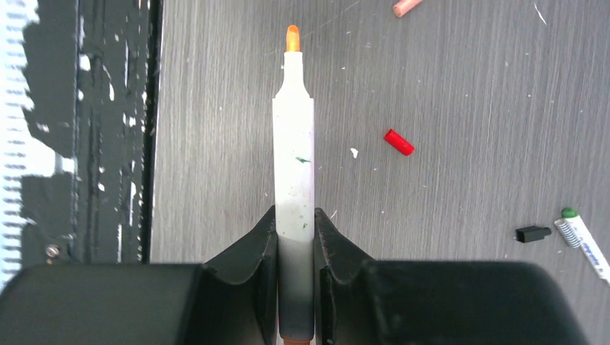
<question>Which one is more in the foreground, pixel 484,181 or pixel 172,274?
[A] pixel 172,274
[B] pixel 484,181</question>
<answer>[A] pixel 172,274</answer>
<question>Pixel 229,91 from pixel 172,274, distance?
[A] 17.0 cm
[B] 10.3 cm
[C] 28.1 cm</question>
<answer>[C] 28.1 cm</answer>
<question>distance camera pixel 42,59
[A] 13.9 cm
[B] 27.2 cm</question>
<answer>[B] 27.2 cm</answer>
<question>Tell me the distance between the camera and pixel 131,180.
[A] 29.1 cm
[B] 18.5 cm</question>
<answer>[A] 29.1 cm</answer>
<question>Let me know the depth of pixel 444,116.
[A] 31.6 cm
[B] 46.9 cm</question>
<answer>[A] 31.6 cm</answer>
<question>Work out how far pixel 229,91 is from the camera's viewpoint.
[A] 12.8 cm
[B] 29.4 cm
[C] 19.4 cm
[D] 8.5 cm</question>
<answer>[B] 29.4 cm</answer>
<question>depth of pixel 337,126
[A] 66.2 cm
[B] 30.6 cm
[C] 14.2 cm</question>
<answer>[B] 30.6 cm</answer>
